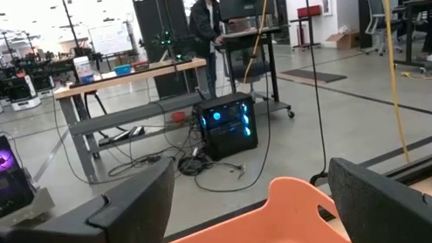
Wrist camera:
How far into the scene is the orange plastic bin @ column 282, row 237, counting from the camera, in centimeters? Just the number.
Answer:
32
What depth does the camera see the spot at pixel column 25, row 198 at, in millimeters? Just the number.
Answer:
1684
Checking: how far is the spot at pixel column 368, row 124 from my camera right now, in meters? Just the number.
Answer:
2.12
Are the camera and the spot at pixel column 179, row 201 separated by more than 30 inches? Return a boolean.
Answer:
true
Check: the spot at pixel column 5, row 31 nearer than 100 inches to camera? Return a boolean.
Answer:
false
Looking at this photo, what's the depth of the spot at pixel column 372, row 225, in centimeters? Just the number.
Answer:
8
